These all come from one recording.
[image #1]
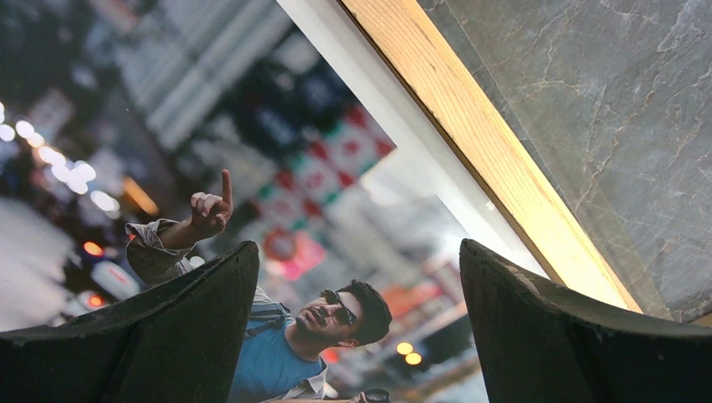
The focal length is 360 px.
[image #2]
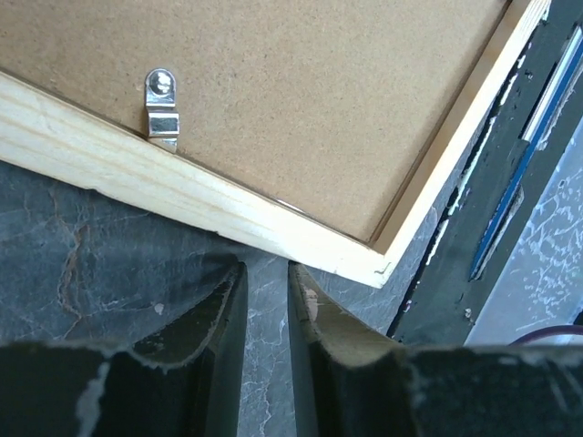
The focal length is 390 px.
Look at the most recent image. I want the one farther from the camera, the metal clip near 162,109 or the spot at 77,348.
The metal clip near 162,109
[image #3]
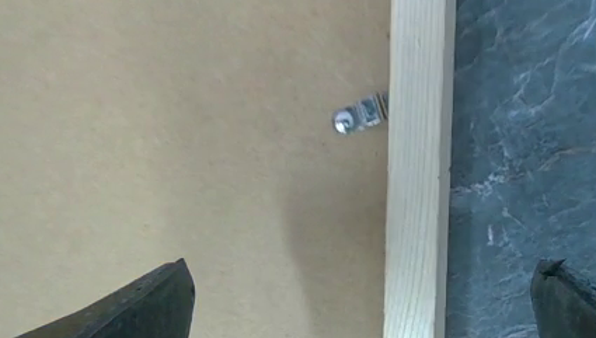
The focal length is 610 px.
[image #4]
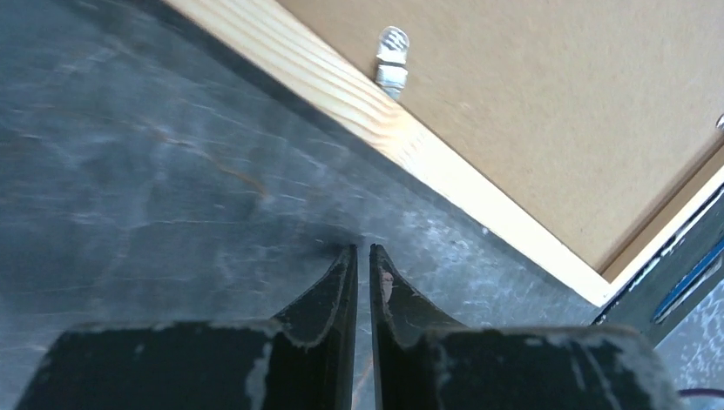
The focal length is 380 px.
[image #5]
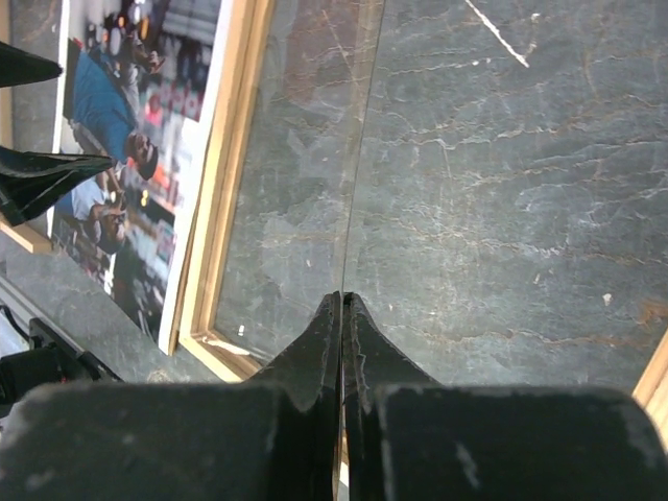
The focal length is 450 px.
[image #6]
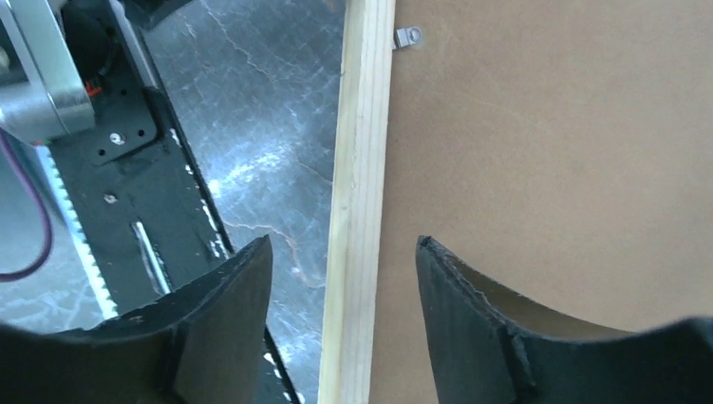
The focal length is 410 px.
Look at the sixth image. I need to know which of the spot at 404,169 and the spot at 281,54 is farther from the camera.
The spot at 281,54
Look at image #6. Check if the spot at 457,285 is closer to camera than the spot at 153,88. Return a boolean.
True
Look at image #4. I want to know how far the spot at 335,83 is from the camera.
3.8 in
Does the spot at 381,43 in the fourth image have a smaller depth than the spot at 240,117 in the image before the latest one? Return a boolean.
True
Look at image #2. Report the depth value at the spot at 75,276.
4.4 in
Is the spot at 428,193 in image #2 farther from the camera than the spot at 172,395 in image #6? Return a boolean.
True
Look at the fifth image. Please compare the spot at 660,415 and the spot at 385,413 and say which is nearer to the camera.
The spot at 385,413
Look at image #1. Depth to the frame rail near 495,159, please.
5.4 in
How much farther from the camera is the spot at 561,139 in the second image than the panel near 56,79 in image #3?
2.4 in
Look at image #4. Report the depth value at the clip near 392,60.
4.3 in
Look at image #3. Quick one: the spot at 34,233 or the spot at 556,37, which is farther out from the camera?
The spot at 34,233
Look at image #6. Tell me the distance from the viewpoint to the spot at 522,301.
3.5 in
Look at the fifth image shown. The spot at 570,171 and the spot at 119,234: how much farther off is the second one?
10.8 in
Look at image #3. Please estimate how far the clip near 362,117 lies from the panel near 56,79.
4.5 in
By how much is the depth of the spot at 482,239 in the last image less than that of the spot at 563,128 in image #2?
3.7 in
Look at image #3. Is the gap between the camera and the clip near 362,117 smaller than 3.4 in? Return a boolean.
False
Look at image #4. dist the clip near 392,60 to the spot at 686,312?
14.5 in
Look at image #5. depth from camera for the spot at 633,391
8.2 in
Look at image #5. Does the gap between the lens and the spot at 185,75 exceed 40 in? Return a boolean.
False
